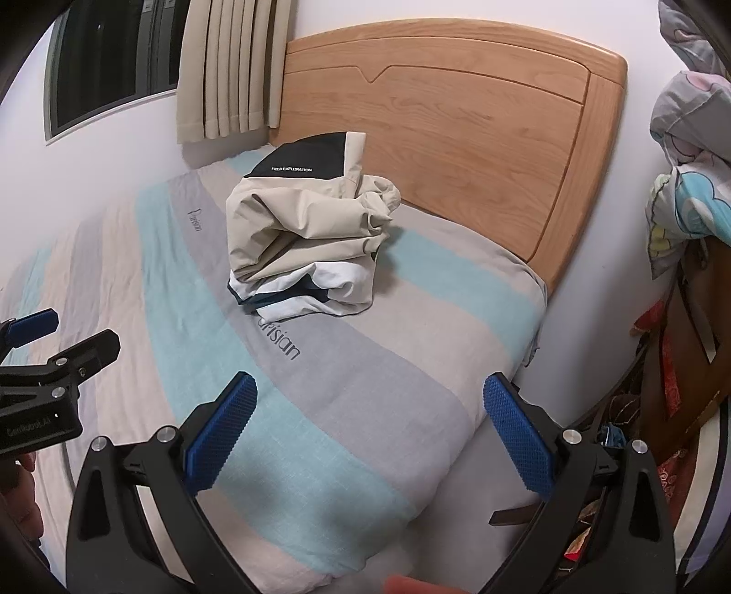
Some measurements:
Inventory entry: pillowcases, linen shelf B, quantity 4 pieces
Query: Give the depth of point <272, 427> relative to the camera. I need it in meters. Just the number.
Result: 0.325
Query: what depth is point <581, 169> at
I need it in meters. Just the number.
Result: 0.470
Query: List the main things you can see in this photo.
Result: Bed, headboard, clothes, curtain, window, gripper jaws
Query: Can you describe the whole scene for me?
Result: A bed with a striped sheet and a wooden headboard stands against a white wall, with a pile of folded clothing on top of it. A curtain hangs by a dark window on the left, and more fabric is heaped up on the right. Black gripper jaws with blue pads reach in from the bottom, and part of another gripper and a hand show at the left edge.
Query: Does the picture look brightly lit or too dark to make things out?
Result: Brightly lit
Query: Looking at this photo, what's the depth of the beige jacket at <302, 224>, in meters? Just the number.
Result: 0.406
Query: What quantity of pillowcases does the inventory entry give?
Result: 4 pieces
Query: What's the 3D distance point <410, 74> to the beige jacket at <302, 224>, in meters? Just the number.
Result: 0.636
